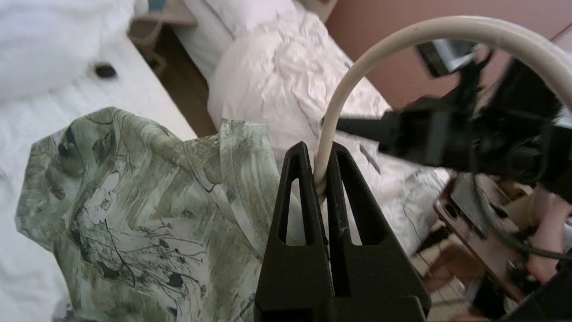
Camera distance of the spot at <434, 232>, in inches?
It's roughly 59.5 in from the lens.
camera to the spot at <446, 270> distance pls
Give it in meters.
Roughly 1.467 m from the viewpoint.
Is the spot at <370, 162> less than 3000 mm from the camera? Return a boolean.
True
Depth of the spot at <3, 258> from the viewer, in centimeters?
60.3 cm or so.
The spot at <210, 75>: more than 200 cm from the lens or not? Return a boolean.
False
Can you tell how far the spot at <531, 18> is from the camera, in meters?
Depth: 1.820 m.
